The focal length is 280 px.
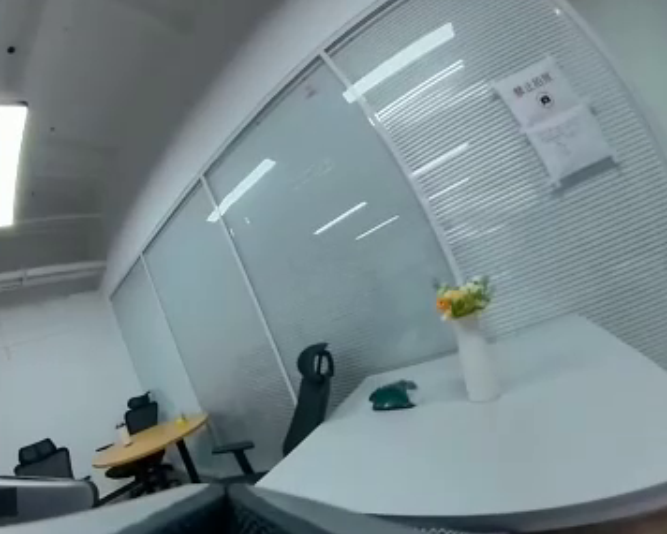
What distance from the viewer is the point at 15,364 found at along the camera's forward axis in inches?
59.22

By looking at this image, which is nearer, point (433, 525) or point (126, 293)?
point (433, 525)

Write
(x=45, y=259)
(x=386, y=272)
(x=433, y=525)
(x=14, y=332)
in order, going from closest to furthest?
(x=433, y=525)
(x=386, y=272)
(x=14, y=332)
(x=45, y=259)

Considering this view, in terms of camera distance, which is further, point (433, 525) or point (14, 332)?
point (14, 332)

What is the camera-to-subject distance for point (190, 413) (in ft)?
6.928

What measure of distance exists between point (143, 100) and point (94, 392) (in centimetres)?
309.9

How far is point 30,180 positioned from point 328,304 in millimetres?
3280

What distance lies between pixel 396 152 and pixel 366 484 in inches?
53.69

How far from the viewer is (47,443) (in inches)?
44.05

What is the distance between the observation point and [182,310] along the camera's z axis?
2082mm

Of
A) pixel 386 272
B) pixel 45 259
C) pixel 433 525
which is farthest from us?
pixel 45 259

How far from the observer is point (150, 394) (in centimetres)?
239.6

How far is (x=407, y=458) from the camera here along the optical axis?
0.568 metres

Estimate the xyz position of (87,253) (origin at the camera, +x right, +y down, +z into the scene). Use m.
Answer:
(-3.030, -0.365, 2.727)

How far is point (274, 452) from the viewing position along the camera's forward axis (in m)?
1.724

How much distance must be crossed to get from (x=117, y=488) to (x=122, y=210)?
305.1cm

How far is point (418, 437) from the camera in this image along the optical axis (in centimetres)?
65.0

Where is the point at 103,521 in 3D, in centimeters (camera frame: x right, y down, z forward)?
(-5.8, 6.8, 3.7)

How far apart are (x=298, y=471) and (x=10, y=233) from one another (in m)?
3.955

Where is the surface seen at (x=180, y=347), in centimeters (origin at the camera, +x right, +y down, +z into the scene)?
(-130.2, 66.7, 211.2)

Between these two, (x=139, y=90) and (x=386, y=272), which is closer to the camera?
(x=386, y=272)

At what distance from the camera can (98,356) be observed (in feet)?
7.436

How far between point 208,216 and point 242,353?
1.025m
